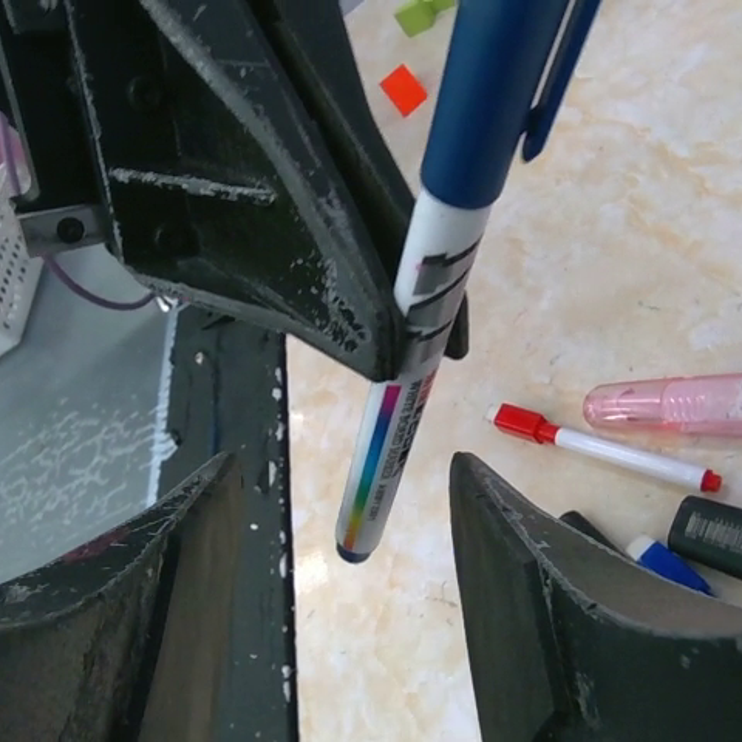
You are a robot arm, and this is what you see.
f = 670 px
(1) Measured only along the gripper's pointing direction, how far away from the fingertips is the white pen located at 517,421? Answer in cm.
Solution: Around 11.1 centimetres forward.
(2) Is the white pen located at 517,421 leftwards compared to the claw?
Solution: No.
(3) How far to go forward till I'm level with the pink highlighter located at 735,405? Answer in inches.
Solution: That'd be 3.2 inches.
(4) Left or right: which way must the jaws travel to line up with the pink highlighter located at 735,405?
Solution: Should be right.
